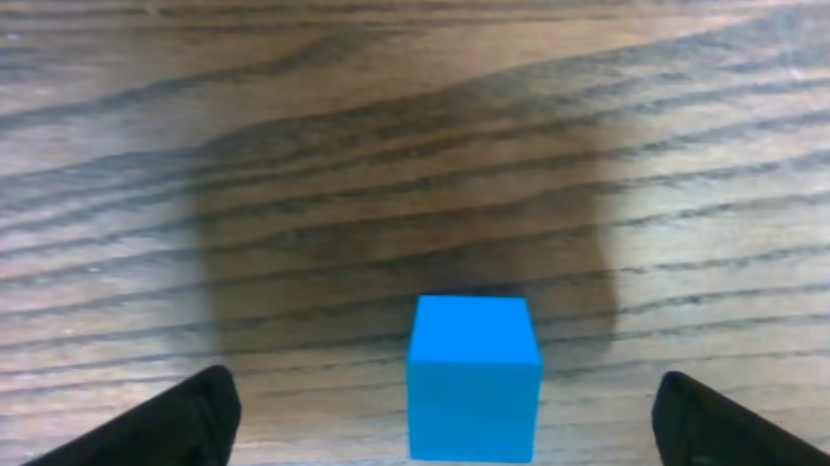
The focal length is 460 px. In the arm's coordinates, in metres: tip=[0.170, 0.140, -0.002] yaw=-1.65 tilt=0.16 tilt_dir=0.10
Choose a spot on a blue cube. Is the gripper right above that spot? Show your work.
Blue cube: at (474, 376)
Going straight down, the gripper lands at: (445, 394)
Error right in the image ≈ 0.006 m
Error up in the image ≈ 0.014 m
Image right, in the arm's axes = (cos(yaw), sin(yaw)) = (cos(-1.65), sin(-1.65)) = (-0.079, -0.997)
Image up, in the arm's axes = (-sin(yaw), cos(yaw)) = (0.997, -0.079)
Move = error right · image right + error up · image up = 0.006 · (-0.079, -0.997) + 0.014 · (0.997, -0.079) = (0.013, -0.007) m
Goal = tip + move = (0.170, 0.140) + (0.013, -0.007) = (0.183, 0.133) m
Distance to move = √(0.013² + (-0.007)²) = 0.015 m
Lined up (within 0.02 m)? 0.015 < 0.02, so yes
